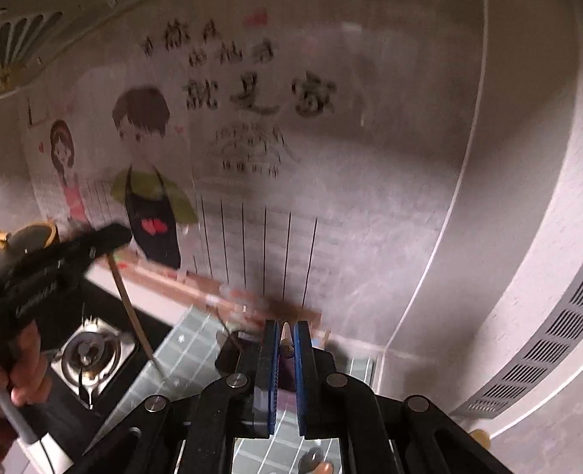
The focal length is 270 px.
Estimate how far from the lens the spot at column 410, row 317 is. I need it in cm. ~39.4 cm
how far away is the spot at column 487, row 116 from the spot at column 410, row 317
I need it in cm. ~32.5 cm
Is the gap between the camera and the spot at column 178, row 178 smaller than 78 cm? yep
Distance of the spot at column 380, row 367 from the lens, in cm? ~45.3 cm
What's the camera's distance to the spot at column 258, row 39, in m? ~0.279 m
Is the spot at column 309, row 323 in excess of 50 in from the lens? nope
